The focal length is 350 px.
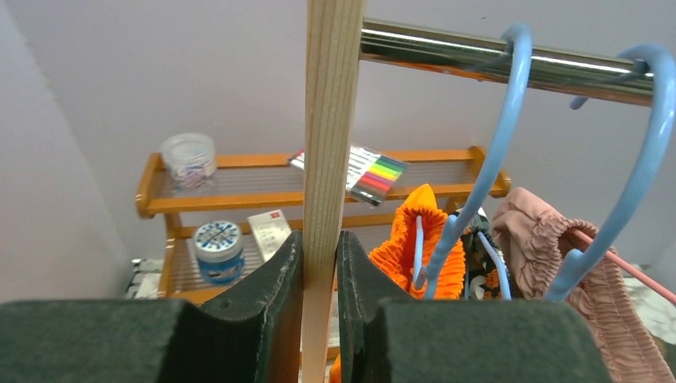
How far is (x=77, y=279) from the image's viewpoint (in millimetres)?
529

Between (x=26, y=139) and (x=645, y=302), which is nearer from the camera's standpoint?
(x=26, y=139)

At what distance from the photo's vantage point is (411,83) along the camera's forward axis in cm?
50.1

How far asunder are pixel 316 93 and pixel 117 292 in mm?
721

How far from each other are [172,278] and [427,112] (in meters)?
0.45

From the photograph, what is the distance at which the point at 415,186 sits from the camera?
51.4cm

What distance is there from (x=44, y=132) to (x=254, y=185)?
290mm

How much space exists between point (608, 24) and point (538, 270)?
1.304ft

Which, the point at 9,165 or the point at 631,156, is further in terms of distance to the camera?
the point at 631,156

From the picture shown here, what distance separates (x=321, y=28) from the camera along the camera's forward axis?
0.270ft

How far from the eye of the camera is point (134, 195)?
0.59 metres

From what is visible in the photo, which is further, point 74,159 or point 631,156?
point 631,156

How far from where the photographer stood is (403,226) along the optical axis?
26.8 cm

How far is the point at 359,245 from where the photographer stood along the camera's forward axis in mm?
122

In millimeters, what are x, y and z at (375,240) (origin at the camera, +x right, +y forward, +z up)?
(63, 644, -84)

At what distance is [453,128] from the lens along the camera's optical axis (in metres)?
0.55

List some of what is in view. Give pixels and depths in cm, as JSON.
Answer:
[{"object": "wooden shelf", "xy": [240, 179], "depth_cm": 46.3}]

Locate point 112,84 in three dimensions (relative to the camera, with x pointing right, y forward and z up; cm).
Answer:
(-31.7, 47.2, 15.3)
